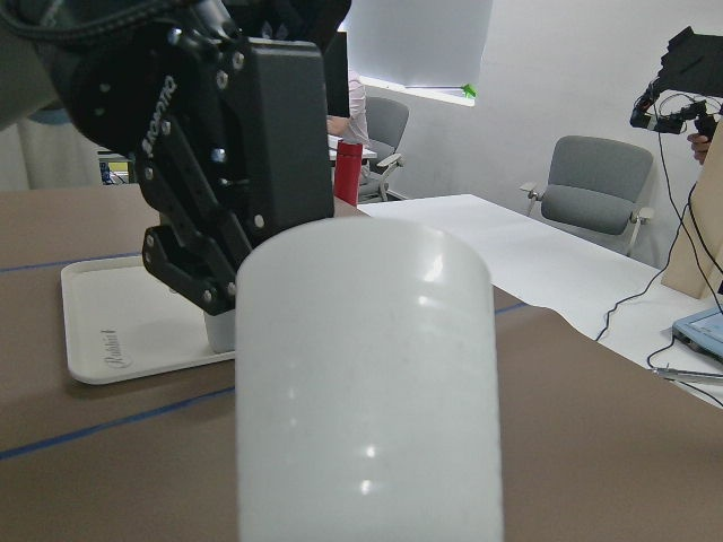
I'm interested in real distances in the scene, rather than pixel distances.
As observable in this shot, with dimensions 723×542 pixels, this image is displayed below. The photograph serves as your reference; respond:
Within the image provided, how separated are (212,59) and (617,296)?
115.2cm

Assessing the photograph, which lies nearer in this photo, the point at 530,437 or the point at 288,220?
the point at 288,220

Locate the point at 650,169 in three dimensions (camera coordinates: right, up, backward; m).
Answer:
(1.326, 0.459, -2.408)

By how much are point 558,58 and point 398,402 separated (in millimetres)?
3011

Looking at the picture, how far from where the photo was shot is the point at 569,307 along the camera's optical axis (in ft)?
3.547

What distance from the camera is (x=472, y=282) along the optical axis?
0.488 feet

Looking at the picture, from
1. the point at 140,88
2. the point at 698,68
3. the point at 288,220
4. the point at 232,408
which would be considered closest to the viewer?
the point at 288,220

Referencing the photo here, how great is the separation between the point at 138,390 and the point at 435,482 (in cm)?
50.5

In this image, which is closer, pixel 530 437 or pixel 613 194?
pixel 530 437

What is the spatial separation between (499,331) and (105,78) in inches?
25.06

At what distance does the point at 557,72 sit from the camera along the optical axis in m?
2.736

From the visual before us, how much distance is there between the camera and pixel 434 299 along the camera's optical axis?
0.137 meters

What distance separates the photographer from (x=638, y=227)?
7.917ft

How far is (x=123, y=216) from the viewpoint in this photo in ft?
3.288

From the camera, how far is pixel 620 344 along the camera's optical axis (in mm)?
960

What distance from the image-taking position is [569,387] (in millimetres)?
637

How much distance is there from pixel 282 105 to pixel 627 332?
1000 mm

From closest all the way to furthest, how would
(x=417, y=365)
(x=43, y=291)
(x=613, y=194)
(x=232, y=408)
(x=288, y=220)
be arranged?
(x=417, y=365)
(x=288, y=220)
(x=232, y=408)
(x=43, y=291)
(x=613, y=194)

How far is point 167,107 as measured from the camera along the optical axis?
22.1 centimetres

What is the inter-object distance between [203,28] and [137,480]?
38.6 centimetres

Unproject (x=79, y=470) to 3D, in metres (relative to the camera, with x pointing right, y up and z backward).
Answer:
(-0.244, -0.173, -0.449)

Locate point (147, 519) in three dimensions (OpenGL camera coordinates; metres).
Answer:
(-0.171, -0.199, -0.413)

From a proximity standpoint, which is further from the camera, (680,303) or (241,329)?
(680,303)
